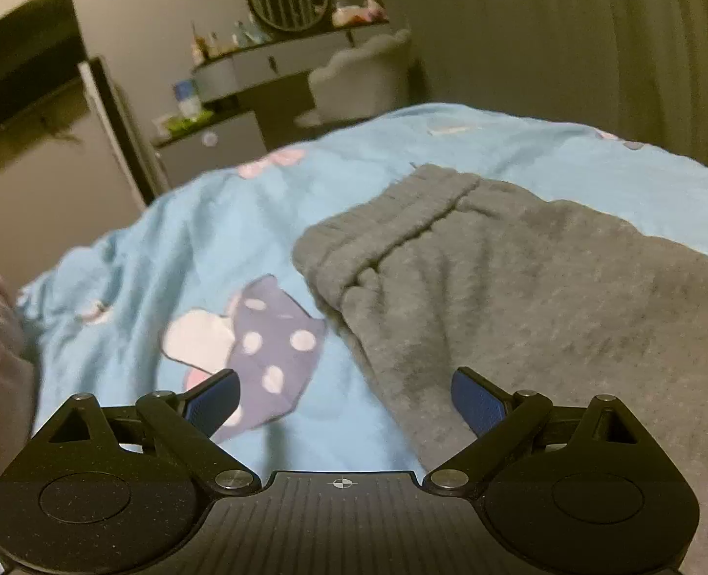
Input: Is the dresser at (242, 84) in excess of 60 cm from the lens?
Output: yes
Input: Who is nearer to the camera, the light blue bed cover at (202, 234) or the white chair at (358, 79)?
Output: the light blue bed cover
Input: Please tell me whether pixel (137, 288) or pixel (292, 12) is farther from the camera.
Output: pixel (292, 12)
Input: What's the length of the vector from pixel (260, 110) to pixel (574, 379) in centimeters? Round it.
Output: around 132 cm
